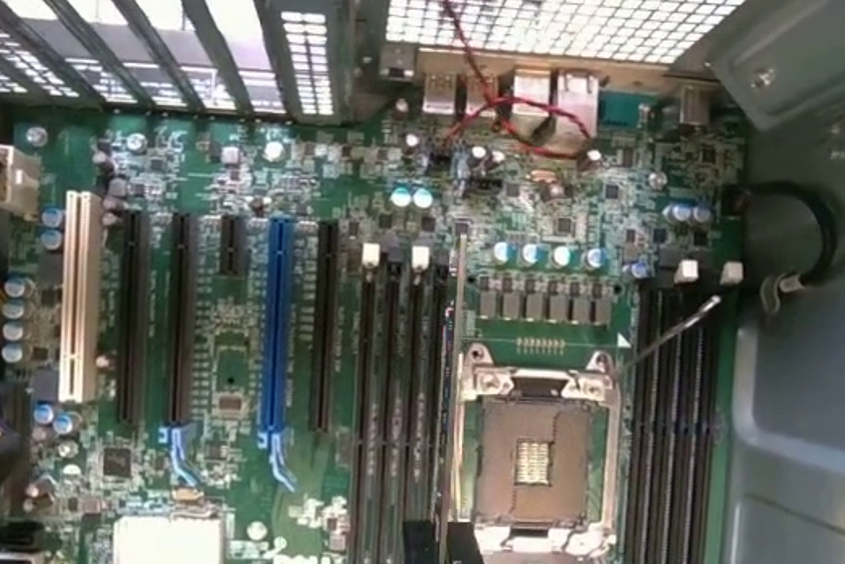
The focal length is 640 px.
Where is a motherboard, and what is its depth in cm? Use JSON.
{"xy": [294, 341], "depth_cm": 27.8}
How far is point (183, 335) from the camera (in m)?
0.267
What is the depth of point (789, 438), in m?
0.256
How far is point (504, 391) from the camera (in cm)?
28.1
